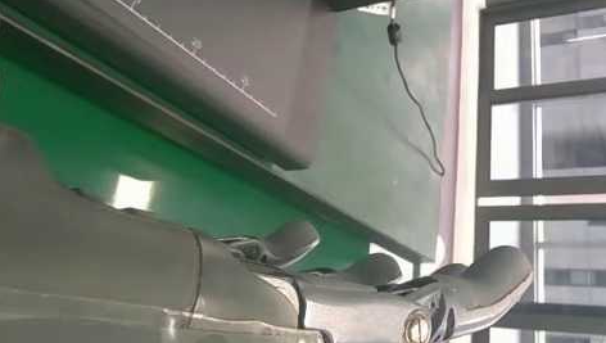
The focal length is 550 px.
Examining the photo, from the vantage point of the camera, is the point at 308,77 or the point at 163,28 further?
the point at 308,77

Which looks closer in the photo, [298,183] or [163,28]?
[163,28]

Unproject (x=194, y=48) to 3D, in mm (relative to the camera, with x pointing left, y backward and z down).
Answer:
(68, -361, -79)

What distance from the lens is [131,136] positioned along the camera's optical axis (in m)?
0.42

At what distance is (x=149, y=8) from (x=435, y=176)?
552mm

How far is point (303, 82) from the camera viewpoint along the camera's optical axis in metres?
0.46

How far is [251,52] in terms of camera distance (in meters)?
0.41

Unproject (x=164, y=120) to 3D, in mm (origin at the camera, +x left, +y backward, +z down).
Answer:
(96, -404, -37)

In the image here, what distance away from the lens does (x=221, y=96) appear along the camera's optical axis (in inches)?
15.10

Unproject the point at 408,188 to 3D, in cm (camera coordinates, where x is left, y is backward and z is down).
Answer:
(-13.8, -71.0, 2.1)

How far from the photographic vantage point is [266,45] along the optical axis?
0.42m

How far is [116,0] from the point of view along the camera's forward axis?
31.4 centimetres

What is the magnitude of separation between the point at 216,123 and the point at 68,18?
12.9cm

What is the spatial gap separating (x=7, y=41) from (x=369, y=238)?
441mm

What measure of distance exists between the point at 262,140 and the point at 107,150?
0.354 feet

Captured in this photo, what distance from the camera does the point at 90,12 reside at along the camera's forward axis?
30.5 centimetres

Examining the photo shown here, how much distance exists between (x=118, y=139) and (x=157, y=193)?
5.2cm

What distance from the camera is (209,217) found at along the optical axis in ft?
1.58

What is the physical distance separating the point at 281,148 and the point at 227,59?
89 millimetres

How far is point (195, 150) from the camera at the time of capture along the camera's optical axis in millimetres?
454
